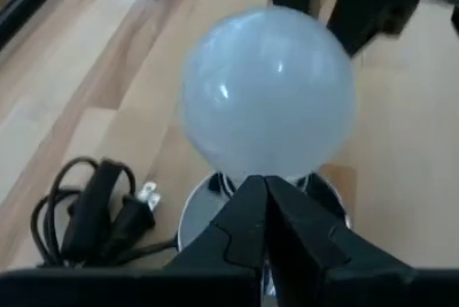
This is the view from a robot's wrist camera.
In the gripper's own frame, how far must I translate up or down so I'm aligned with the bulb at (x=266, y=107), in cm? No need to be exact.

2 cm up.

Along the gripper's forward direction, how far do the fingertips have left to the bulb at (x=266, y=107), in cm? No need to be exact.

Approximately 2 cm.

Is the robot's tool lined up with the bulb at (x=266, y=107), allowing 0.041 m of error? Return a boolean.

True

